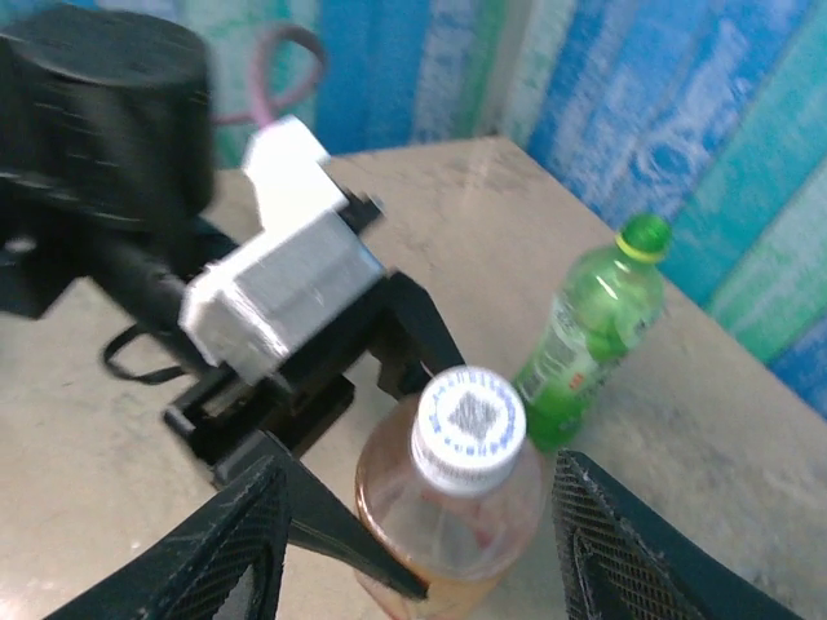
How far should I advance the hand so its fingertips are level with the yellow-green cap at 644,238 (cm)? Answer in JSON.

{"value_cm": 21.8}

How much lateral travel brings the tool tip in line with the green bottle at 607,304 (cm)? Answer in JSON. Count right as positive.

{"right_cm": 11.8}

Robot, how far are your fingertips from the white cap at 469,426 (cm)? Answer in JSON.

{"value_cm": 4.1}

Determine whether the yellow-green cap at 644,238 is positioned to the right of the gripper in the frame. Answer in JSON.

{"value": true}

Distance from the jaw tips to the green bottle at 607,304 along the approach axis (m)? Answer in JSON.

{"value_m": 0.215}

